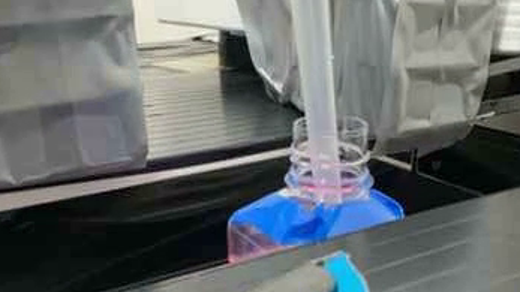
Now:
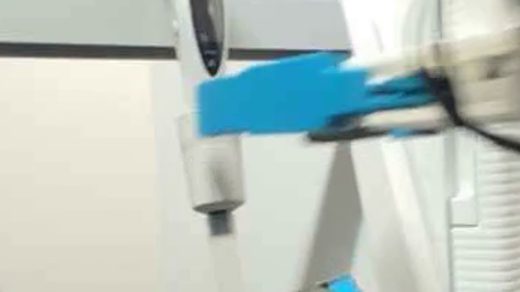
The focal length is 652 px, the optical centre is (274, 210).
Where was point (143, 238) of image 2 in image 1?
out of view
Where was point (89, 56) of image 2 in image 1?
out of view
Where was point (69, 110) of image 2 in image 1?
out of view
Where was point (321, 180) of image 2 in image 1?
out of view
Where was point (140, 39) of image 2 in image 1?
out of view
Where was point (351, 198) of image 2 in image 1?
out of view
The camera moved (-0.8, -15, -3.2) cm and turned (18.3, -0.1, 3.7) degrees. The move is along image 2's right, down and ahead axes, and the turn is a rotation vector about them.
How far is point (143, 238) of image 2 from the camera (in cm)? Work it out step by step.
In image 1: out of view, so can't triangulate
Estimated depth: about 95.7 cm
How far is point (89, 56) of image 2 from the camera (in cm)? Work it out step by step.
In image 1: out of view, so can't triangulate
Estimated depth: about 40.4 cm
